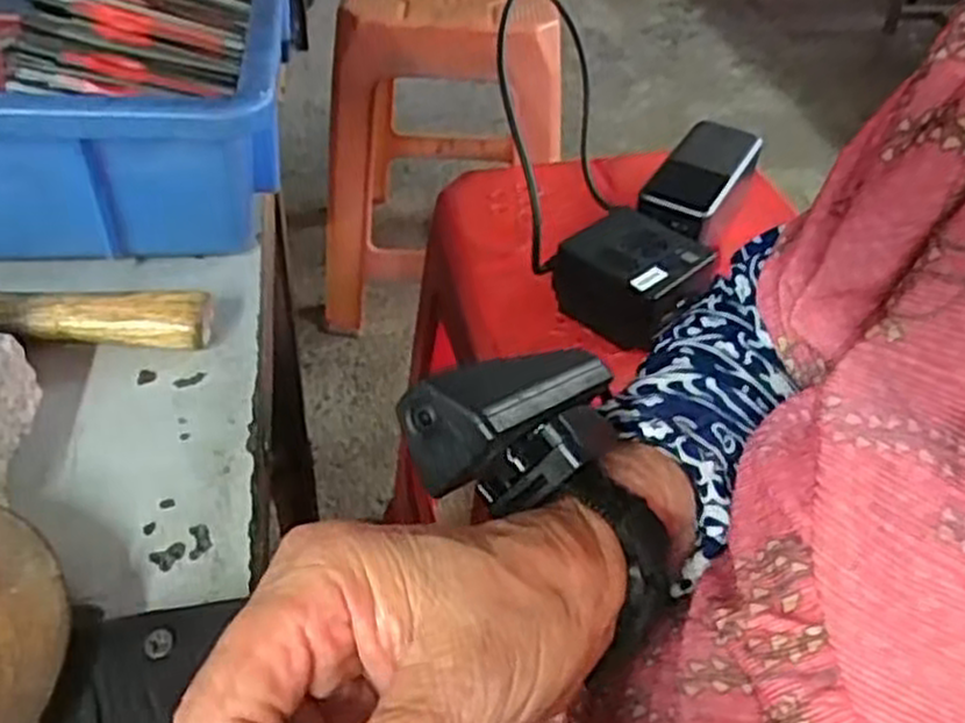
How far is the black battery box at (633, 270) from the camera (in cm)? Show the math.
Edges: (559, 243), (681, 306)
True size ≈ 9.0 cm
Size in the image = √((681 − 559)² + (306 − 243)²) = 137 px
Focal length ≈ 870 px
Depth = focal length × true size / size in the image = 870 × 9.0 / 137 = 57.2 cm
